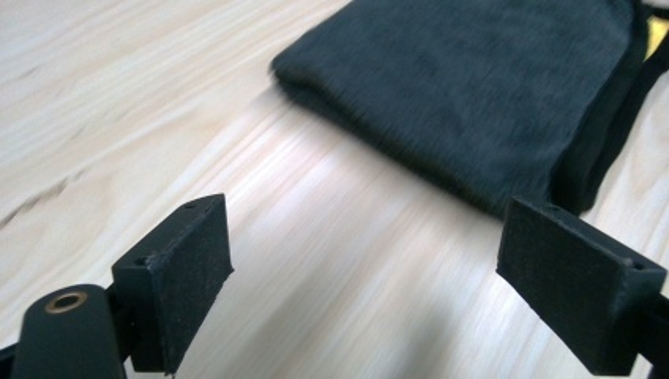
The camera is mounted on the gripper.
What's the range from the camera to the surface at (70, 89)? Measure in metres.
About 0.178 m.

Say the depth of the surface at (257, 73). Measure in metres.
About 0.187 m.

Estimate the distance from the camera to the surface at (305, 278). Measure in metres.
About 0.130 m.

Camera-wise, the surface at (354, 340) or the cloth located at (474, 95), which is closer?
The surface at (354, 340).

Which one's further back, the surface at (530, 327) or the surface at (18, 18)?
The surface at (18, 18).

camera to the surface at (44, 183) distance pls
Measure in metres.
About 0.148 m.

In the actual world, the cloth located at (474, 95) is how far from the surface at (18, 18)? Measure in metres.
About 0.272 m.

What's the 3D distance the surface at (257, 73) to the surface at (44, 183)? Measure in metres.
About 0.111 m.

